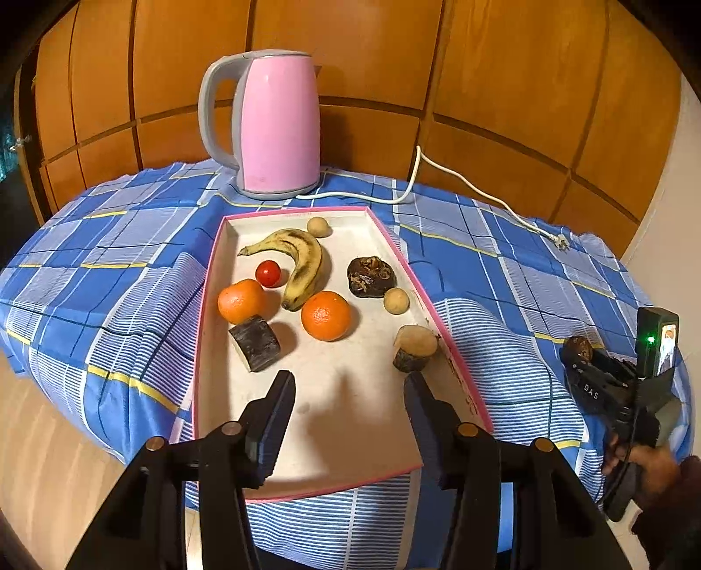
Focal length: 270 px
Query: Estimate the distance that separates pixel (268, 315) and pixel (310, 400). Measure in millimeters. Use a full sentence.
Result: In the real scene, pixel (268, 315) and pixel (310, 400) are separated by 88 millimeters, point to point.
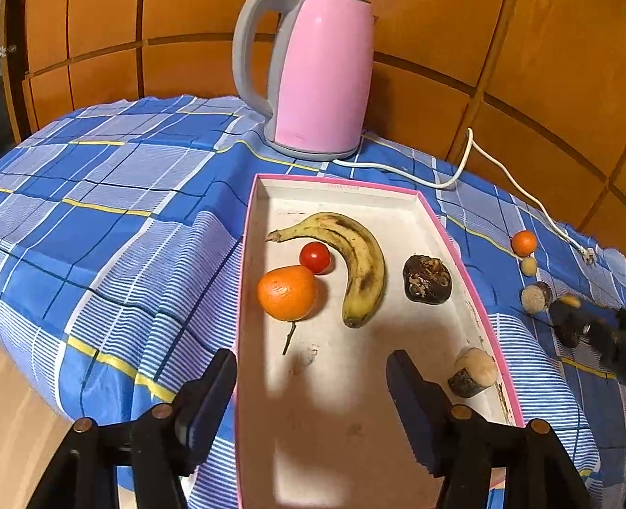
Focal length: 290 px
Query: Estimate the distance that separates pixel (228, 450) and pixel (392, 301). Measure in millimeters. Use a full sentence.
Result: In the real scene, pixel (228, 450) and pixel (392, 301) are separated by 168 millimeters, point to point.
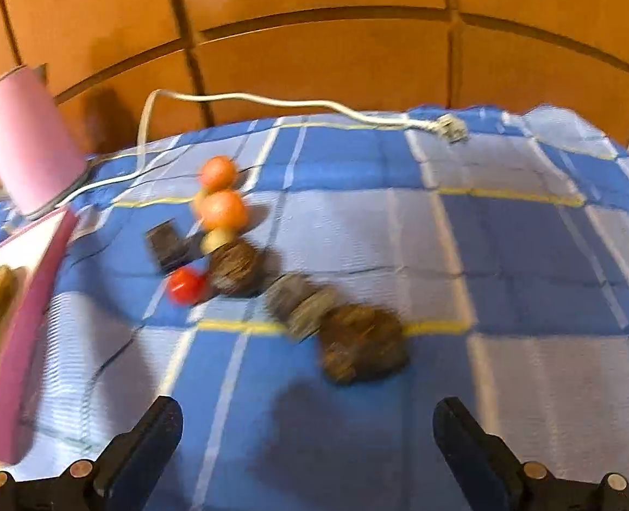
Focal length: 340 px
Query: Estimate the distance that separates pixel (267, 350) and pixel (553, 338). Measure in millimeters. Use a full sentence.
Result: In the real scene, pixel (267, 350) and pixel (553, 338) are separated by 176 millimeters, point to point.
